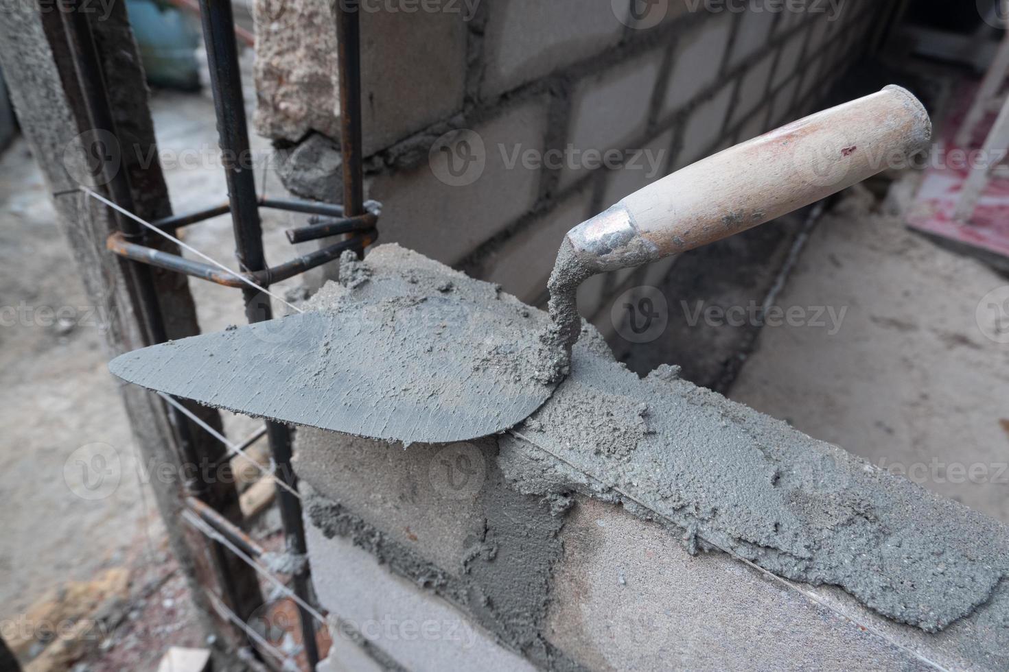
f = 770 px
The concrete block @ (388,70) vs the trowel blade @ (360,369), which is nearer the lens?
the trowel blade
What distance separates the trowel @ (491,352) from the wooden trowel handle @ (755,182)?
0.118 m
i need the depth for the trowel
0.300 m
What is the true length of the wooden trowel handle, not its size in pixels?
0.114 m
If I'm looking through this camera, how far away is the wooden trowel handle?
0.230 m
